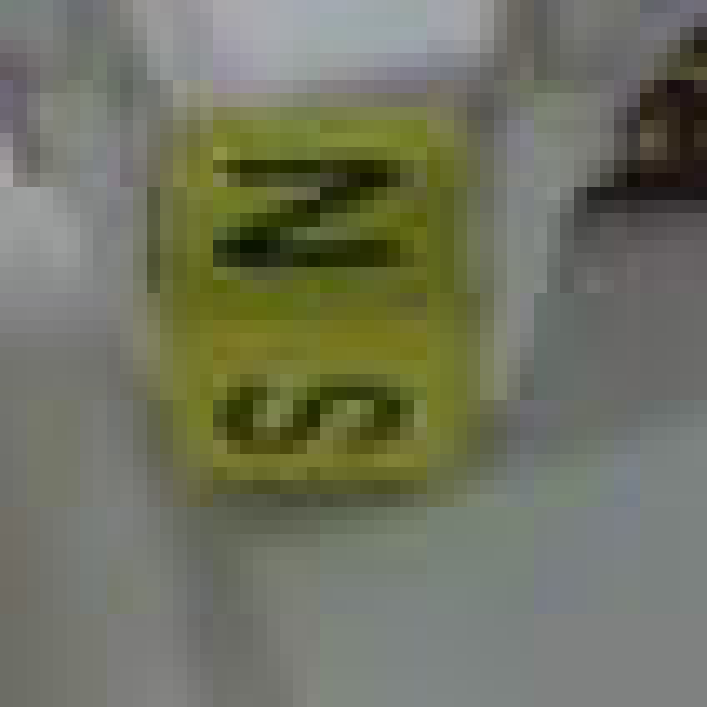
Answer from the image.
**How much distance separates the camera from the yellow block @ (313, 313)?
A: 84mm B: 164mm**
B

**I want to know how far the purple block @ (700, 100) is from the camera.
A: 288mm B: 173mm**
B

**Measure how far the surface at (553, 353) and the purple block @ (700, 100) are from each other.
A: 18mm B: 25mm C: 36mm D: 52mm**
C

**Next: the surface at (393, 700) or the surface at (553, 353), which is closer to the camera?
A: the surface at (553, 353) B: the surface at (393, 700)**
B

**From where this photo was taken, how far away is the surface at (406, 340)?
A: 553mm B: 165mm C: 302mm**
B

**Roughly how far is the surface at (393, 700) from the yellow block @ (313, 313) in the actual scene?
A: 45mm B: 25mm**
A

